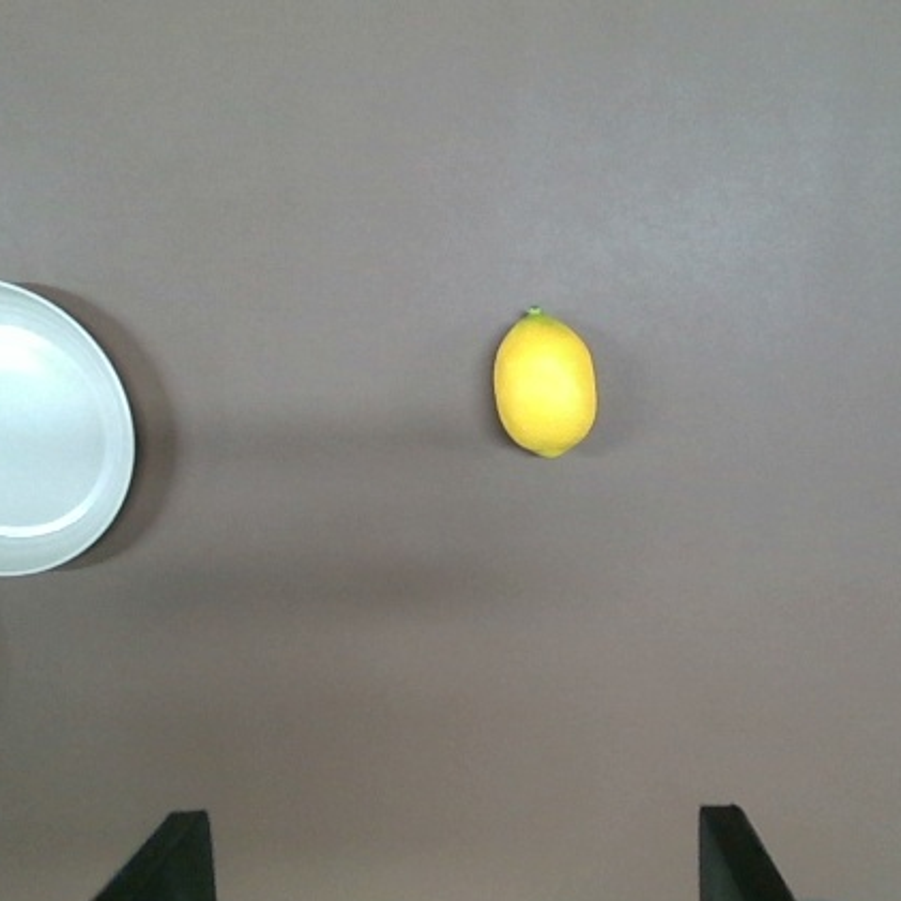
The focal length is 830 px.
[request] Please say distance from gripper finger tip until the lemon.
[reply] 366 mm.
